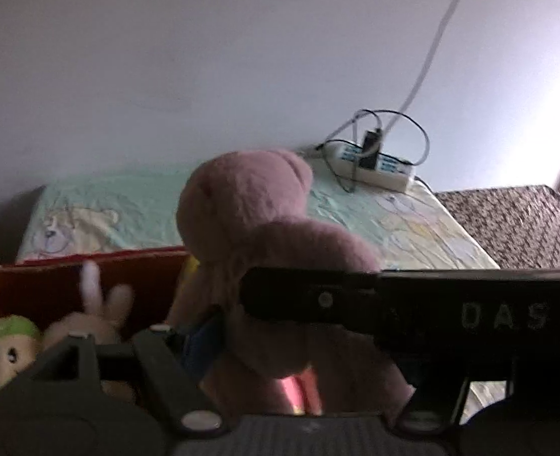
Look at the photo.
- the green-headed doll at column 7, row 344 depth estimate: 23.8 cm
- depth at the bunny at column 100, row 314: 30.3 cm
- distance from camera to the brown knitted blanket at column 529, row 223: 89.3 cm
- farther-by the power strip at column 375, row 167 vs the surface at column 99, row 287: 36.5 cm
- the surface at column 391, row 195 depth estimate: 69.0 cm
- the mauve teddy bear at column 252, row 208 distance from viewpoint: 13.5 cm
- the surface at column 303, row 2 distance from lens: 57.4 cm
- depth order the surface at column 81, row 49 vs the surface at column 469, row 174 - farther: the surface at column 469, row 174
